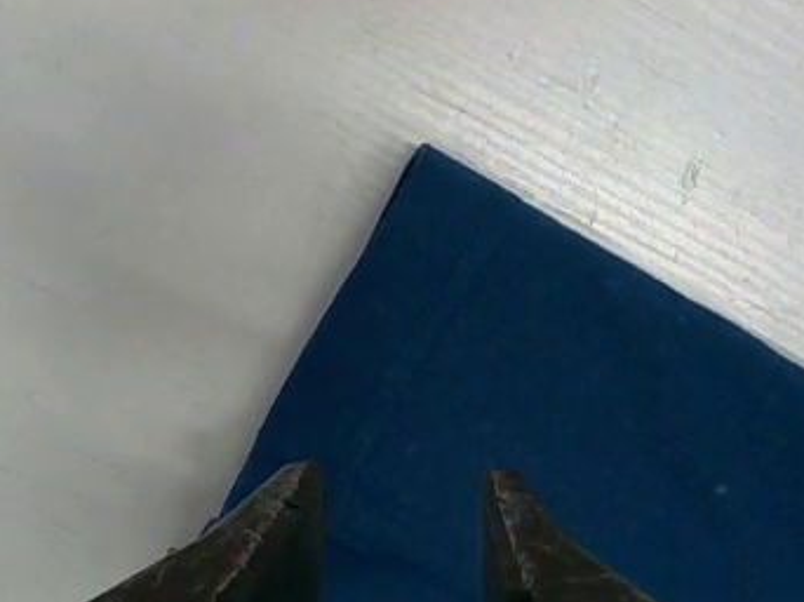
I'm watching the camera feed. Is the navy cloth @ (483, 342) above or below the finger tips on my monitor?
above

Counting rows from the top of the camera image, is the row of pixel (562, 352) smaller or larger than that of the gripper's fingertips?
smaller

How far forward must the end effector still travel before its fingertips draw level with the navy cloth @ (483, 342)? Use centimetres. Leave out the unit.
6.5

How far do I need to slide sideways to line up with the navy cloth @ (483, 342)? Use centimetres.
1.7 to the right

